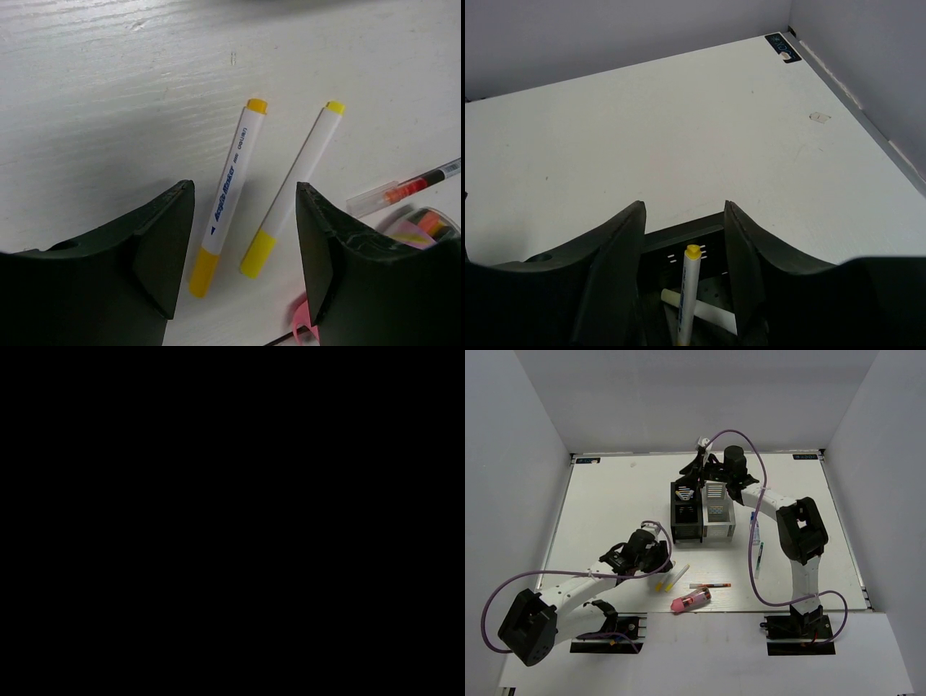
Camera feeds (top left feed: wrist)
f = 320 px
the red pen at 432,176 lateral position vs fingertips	Right: 14.0 centimetres.
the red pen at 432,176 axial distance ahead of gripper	6.0 centimetres.
